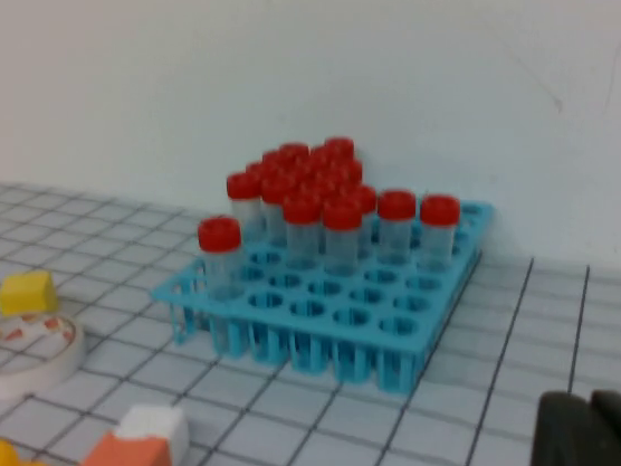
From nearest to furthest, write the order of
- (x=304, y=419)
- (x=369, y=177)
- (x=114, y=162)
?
(x=304, y=419), (x=369, y=177), (x=114, y=162)

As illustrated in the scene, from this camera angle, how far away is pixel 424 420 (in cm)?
41.4

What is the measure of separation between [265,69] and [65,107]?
0.27 meters

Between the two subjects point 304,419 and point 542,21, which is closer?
point 304,419

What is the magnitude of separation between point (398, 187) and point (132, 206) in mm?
315

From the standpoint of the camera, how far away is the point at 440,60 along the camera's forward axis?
0.57 m

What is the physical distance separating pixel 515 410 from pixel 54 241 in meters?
0.48

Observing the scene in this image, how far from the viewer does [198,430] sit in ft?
1.35

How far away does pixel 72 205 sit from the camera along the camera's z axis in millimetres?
777

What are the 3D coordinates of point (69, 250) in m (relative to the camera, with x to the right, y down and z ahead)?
(-0.238, 0.018, 0.669)

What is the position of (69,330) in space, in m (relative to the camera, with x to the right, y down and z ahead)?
(-0.182, 0.074, 0.512)

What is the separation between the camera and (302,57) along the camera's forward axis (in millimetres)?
629

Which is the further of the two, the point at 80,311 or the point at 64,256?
the point at 64,256

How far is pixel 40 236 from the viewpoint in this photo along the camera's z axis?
2.303 feet

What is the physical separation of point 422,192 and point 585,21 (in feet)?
0.63

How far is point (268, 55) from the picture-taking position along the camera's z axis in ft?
2.11

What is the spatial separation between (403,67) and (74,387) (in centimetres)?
36.6

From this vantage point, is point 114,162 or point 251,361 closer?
point 251,361

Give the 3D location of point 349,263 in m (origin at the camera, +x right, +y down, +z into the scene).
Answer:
(0.028, 0.022, 0.488)

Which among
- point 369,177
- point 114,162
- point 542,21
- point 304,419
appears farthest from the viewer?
point 114,162

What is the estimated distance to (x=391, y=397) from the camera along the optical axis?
435 mm

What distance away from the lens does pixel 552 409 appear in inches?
4.13

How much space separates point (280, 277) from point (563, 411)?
390 mm
